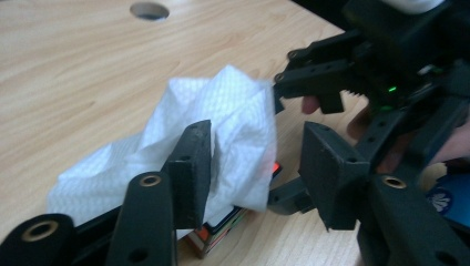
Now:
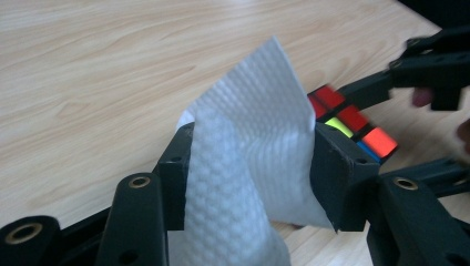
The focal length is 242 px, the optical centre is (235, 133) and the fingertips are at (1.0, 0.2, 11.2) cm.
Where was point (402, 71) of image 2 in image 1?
[285, 83]
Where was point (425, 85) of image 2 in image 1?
[308, 94]
